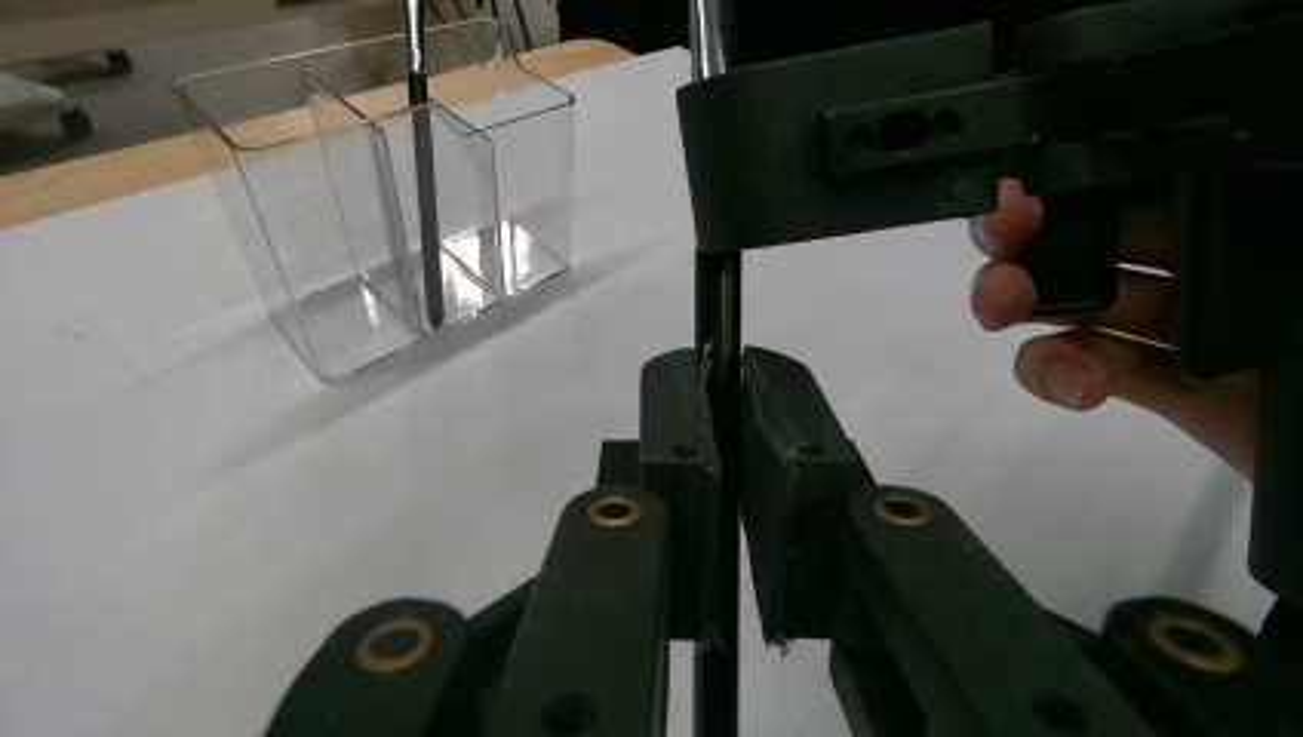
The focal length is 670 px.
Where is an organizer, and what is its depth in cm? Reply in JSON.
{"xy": [314, 136], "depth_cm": 20.0}
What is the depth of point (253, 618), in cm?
19.6
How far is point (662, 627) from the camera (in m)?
0.055
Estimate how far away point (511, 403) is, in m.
0.265
